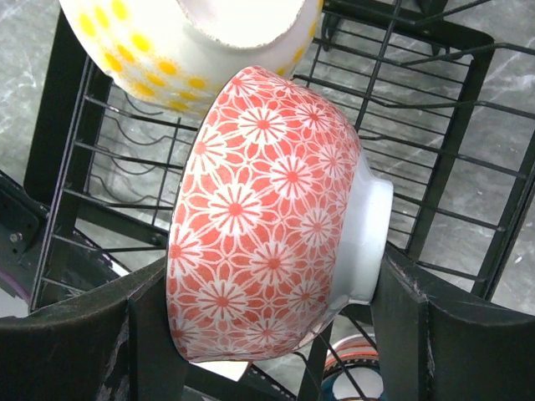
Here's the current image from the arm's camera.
- Would the red-flowered bowl at pixel (278, 231) make it through a 100 millimeters-wide passage? Reply YES or NO.
= YES.
- How far into the scene is the yellow dotted bowl at pixel (170, 46), counting from the camera, in millimetres? Just the number.
= 133
- Which is at less depth: the dish rack or the red-flowered bowl at pixel (278, 231)?
= red-flowered bowl
